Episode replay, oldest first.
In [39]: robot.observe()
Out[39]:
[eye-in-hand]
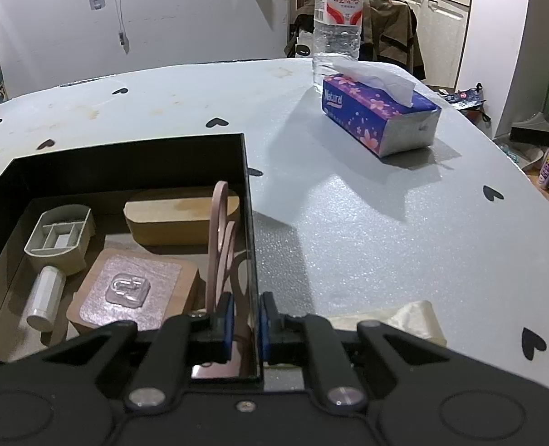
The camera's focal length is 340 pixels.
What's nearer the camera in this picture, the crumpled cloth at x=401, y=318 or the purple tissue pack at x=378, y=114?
The crumpled cloth.
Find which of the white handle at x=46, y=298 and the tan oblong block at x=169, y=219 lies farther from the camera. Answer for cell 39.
The tan oblong block.
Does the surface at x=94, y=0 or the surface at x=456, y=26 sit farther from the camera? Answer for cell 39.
The surface at x=456, y=26.
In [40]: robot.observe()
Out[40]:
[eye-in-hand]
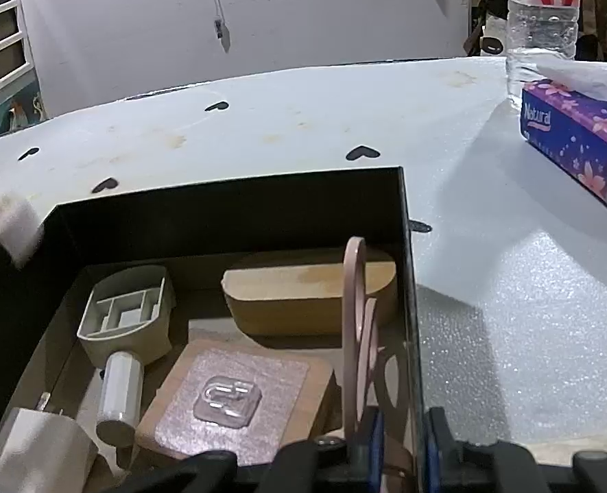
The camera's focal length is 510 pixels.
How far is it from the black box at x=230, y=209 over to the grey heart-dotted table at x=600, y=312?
7.9 in.
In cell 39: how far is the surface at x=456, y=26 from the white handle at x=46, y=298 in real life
83.5 in.
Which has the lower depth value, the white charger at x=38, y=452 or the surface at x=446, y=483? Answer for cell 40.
The surface at x=446, y=483.
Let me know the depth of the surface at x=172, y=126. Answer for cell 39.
15.3 in.
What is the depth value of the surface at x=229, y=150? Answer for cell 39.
9.4 in.
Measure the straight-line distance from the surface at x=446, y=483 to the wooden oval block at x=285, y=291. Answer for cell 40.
6.7 in.
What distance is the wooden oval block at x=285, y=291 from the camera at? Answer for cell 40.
9.7 in.
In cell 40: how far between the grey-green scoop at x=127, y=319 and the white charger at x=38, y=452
3.8 in.
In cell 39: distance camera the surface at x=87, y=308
7.1 in.
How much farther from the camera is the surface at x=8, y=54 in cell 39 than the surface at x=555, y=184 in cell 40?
21.4 in.
